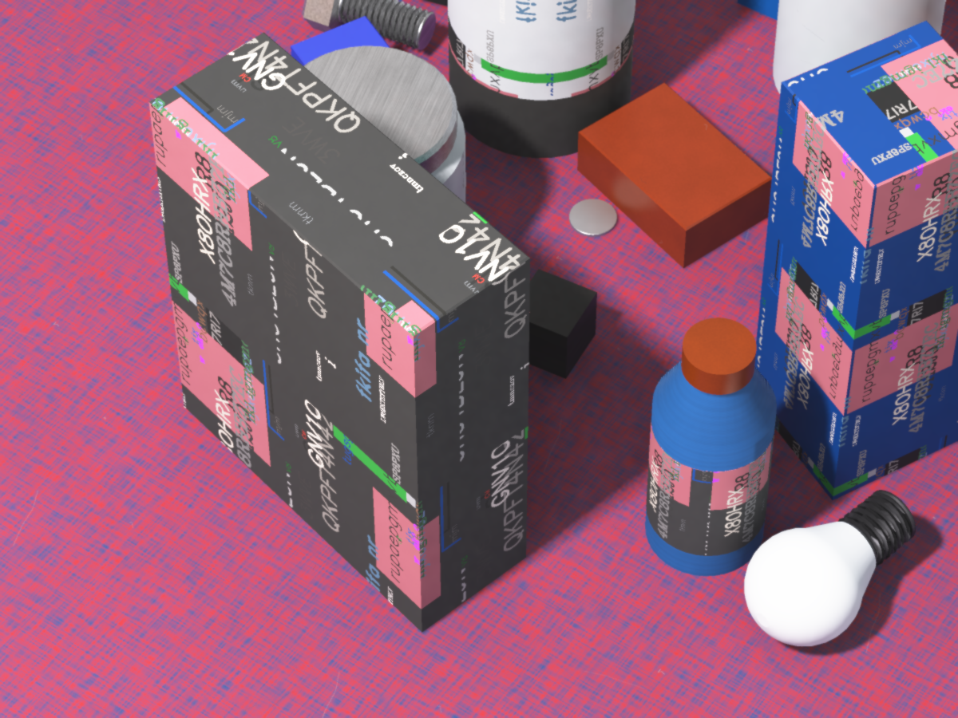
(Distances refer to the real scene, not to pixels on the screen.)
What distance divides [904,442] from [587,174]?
8.60 inches

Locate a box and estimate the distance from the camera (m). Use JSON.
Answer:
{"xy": [864, 261], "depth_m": 1.328}

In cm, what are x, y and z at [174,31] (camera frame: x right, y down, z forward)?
(-15.0, -16.1, 163.5)

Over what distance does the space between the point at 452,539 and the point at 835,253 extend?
19.7 cm

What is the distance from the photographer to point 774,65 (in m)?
1.607

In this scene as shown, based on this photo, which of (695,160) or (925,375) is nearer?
(925,375)

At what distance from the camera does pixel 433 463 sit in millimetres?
1326

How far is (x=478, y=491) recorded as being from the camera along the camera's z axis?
1.366 meters

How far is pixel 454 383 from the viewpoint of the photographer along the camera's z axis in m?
1.298

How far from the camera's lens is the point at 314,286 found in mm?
1302

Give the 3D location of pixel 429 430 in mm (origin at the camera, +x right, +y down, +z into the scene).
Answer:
(-20, 28, 1307)

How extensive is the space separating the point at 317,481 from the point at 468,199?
0.211 meters

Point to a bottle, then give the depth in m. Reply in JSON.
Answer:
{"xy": [710, 452], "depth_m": 1.360}

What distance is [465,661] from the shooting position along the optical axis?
55.09 inches

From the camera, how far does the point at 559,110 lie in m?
1.557

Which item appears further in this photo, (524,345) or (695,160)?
(695,160)

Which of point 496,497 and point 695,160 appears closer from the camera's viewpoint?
point 496,497

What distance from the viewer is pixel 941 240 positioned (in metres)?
1.347

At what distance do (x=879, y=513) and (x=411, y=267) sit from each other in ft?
0.835
